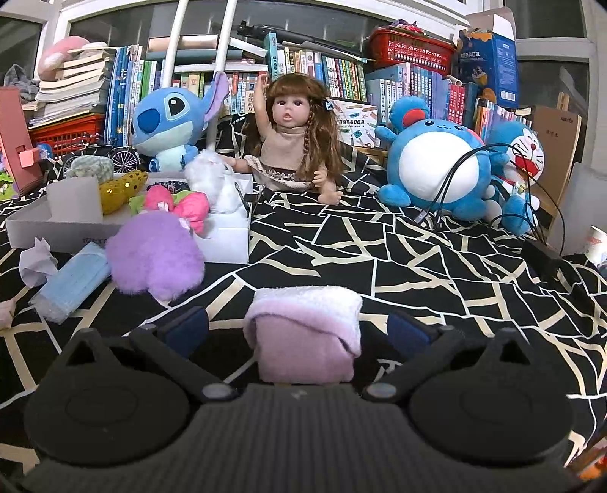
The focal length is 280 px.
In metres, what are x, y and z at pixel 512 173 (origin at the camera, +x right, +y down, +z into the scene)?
(0.454, -0.147, 0.466)

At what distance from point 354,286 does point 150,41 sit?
65.8 centimetres

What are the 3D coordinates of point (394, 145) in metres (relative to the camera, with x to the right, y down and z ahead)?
(0.182, -0.187, 0.504)

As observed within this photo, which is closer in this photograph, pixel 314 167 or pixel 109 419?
pixel 109 419

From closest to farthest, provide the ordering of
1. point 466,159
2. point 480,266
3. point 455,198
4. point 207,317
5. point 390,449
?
1. point 390,449
2. point 207,317
3. point 480,266
4. point 466,159
5. point 455,198

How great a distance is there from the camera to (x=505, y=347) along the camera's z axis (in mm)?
71

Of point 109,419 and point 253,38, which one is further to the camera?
point 253,38

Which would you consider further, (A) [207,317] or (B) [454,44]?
(B) [454,44]

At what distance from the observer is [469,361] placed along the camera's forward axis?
0.076 meters

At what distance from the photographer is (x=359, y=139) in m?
0.593

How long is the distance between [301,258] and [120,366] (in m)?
0.223

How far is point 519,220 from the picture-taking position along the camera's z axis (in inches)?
17.05

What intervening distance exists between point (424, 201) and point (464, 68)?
51.1 centimetres

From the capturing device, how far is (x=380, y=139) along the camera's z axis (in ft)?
1.746

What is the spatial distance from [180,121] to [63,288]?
346 mm

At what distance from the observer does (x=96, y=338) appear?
0.240 feet

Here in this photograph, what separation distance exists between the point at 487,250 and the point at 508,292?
4.85 inches

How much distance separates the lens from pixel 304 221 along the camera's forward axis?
1.210ft

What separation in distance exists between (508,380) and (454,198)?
45.5 cm

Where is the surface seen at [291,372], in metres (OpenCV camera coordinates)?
(-0.004, 0.066, 0.133)

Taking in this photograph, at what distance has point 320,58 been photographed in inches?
22.07

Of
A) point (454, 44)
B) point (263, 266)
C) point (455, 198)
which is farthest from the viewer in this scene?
point (454, 44)

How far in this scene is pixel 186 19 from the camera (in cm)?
63.2
